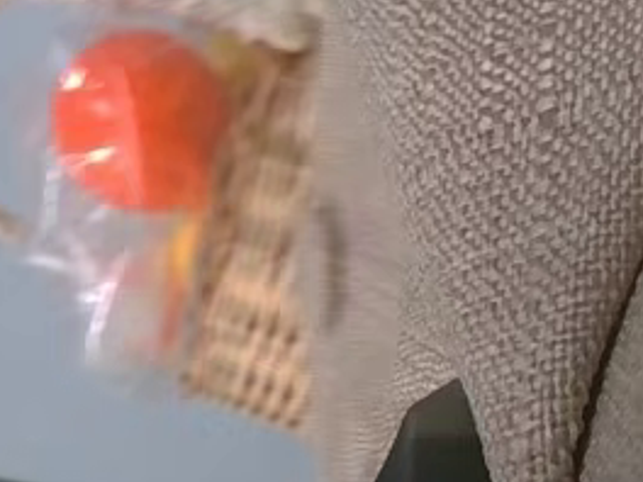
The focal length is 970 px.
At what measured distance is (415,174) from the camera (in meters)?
0.088

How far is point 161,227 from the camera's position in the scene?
429 millimetres

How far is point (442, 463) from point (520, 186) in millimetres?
24

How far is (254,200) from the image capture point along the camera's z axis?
0.421 meters

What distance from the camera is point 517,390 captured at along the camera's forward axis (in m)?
0.073

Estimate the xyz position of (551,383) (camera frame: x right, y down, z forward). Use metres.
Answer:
(0.018, 0.011, 0.071)

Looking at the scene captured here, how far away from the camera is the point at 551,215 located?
76 millimetres

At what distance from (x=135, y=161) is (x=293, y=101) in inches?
2.78

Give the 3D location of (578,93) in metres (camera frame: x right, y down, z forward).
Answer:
(0.021, -0.012, 0.078)

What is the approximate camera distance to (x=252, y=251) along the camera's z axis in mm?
429

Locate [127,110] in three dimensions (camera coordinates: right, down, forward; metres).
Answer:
(-0.078, -0.053, 0.413)

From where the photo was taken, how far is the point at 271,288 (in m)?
0.428

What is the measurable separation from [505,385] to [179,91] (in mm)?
356

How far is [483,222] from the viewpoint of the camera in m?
0.080

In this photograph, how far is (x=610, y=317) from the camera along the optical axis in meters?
0.071
